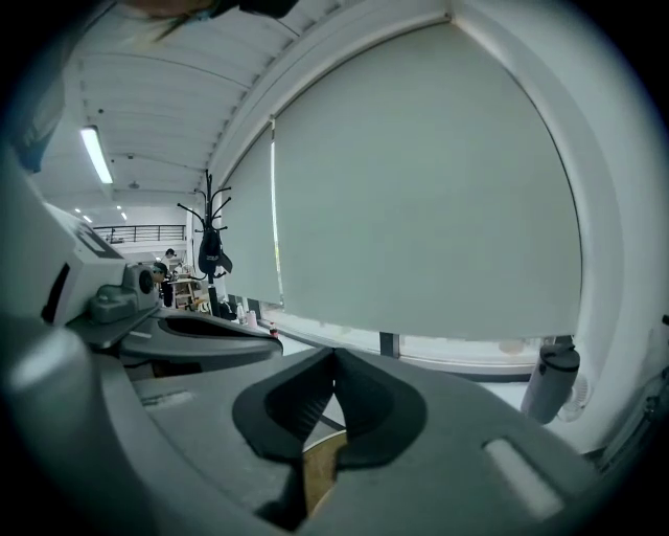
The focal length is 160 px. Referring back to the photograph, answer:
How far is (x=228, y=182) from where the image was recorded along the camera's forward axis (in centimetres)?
197.1

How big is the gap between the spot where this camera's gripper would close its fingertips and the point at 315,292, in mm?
923

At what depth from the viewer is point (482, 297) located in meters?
0.483

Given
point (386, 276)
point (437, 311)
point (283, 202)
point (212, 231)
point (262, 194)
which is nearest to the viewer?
point (437, 311)

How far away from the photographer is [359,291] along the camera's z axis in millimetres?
817

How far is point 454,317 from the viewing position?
55.2 centimetres

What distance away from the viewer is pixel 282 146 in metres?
1.114

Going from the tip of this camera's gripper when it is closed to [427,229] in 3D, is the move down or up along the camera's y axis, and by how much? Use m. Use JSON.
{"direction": "up", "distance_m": 0.214}

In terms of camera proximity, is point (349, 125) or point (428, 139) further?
point (349, 125)

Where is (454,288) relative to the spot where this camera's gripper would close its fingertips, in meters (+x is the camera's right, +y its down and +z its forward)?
(0.479, 0.027, 0.444)

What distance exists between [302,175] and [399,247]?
82.5 centimetres

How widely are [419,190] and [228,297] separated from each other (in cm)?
279.5

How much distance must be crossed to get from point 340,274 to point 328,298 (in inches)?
6.95

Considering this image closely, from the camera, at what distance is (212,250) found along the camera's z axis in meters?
0.846

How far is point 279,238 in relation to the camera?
1202mm

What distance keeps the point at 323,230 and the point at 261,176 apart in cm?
102.4

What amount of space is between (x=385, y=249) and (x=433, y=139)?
1.821 feet

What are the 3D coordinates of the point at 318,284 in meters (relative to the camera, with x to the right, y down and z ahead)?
(-0.119, 0.099, 0.989)

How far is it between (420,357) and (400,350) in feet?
0.434

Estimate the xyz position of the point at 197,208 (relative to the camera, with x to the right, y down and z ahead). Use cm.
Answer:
(-318.0, -135.6, 276.9)

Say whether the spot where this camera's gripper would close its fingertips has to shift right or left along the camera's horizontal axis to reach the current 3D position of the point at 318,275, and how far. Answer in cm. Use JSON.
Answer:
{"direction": "left", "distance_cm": 11.1}

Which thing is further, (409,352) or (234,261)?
(234,261)

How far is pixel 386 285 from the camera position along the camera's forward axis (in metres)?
0.726

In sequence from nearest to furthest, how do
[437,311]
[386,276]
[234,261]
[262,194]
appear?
[437,311] < [386,276] < [262,194] < [234,261]

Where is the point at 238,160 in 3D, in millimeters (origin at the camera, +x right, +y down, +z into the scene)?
(-1338, -1470, 1703)

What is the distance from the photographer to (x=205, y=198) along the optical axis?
34.23 inches
